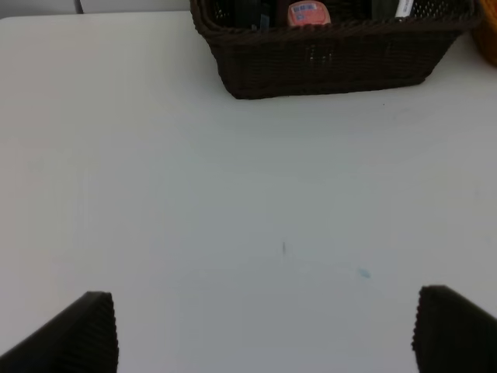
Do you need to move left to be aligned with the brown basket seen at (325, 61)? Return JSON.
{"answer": false}
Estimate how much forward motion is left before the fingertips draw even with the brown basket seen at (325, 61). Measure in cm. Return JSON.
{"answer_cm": 25.8}
